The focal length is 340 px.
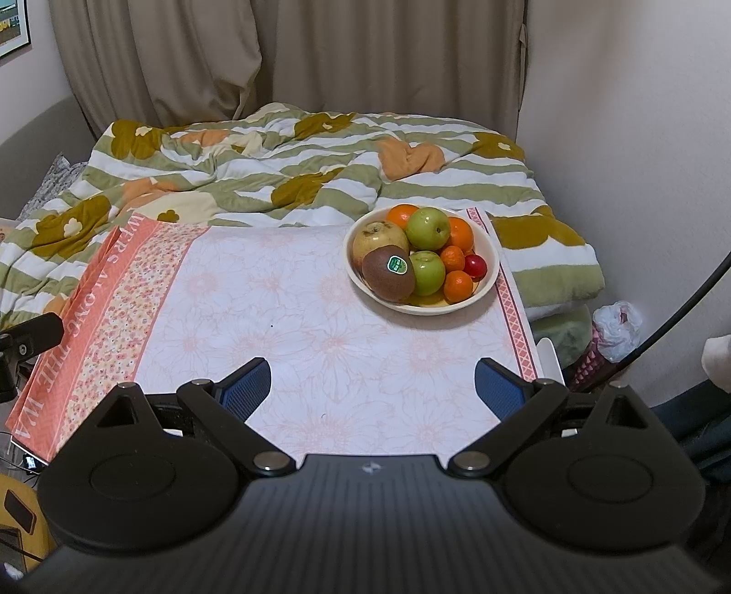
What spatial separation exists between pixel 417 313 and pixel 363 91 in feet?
4.353

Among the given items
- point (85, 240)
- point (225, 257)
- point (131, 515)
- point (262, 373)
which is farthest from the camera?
point (85, 240)

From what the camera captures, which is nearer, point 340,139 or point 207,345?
point 207,345

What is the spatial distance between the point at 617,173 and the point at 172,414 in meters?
1.018

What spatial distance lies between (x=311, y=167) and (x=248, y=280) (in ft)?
2.107

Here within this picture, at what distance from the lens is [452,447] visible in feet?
0.956

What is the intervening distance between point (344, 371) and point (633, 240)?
2.622ft

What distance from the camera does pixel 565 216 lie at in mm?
1015

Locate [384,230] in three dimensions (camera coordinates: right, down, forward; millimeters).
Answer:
(17, -60, 400)

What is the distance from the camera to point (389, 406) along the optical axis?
0.323 meters

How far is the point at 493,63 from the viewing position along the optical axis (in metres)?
1.204

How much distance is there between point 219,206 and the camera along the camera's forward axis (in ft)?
2.777

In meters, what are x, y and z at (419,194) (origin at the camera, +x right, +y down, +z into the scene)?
(0.135, -0.237, 0.910)

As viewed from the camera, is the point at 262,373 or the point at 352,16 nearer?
the point at 262,373

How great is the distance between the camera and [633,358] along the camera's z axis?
19.52 inches

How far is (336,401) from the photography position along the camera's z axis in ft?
1.070

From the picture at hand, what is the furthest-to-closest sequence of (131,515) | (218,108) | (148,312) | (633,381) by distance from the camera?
(218,108)
(633,381)
(148,312)
(131,515)

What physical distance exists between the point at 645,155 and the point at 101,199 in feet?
5.167

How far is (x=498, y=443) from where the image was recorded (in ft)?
0.205

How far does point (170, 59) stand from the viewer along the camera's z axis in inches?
41.08

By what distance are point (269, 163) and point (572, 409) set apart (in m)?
1.094

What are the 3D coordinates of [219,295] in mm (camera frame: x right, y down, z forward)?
(-199, 19, 422)

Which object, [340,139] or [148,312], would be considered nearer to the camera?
[148,312]
